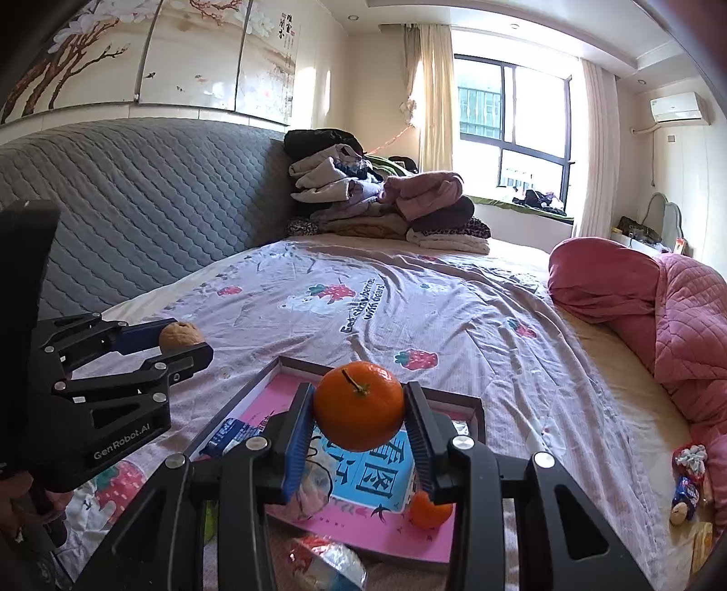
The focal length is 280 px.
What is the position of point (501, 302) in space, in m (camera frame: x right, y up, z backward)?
(0.343, 0.040, -0.622)

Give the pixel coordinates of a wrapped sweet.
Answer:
[327,564]

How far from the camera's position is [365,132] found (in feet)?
7.681

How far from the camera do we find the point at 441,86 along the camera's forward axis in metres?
1.825

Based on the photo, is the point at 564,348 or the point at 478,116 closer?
the point at 564,348

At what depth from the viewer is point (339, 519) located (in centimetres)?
21.3

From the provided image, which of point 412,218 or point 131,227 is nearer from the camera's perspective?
point 131,227

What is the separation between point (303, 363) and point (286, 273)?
0.427m

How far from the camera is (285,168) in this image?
128.4 cm

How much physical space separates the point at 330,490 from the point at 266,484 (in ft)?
0.661

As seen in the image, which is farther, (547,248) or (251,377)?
(547,248)

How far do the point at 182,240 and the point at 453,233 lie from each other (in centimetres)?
107.7

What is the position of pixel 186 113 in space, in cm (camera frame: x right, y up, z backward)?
(-76.6, 90.0, -79.6)

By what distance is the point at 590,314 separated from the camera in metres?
0.575

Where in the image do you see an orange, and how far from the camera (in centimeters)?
(359, 411), 9.9 centimeters

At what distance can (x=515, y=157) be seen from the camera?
2565 millimetres

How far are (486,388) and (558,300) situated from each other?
508mm

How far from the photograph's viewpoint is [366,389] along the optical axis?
0.335ft

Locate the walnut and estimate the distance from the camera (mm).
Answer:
[181,335], 155 mm

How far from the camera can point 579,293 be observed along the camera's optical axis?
2.006 ft
